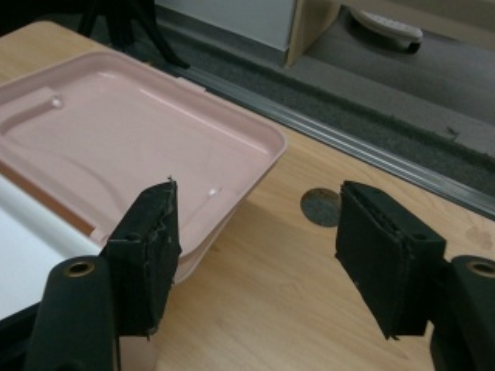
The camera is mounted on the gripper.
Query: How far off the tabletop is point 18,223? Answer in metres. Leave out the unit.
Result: 0.105
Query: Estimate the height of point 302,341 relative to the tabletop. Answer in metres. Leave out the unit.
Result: 0.000
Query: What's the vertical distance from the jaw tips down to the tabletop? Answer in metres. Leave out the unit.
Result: 0.192
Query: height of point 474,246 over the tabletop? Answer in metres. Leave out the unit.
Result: 0.000
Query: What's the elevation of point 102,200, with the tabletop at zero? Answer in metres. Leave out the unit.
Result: 0.092
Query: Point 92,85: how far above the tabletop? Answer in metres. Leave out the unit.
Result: 0.086
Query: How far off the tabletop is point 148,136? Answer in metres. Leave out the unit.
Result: 0.085
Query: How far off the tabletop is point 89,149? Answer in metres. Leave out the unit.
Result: 0.088
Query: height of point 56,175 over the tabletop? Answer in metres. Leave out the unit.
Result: 0.093
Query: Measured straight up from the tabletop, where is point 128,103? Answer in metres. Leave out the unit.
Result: 0.084
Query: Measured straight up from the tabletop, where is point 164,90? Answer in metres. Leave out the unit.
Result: 0.090
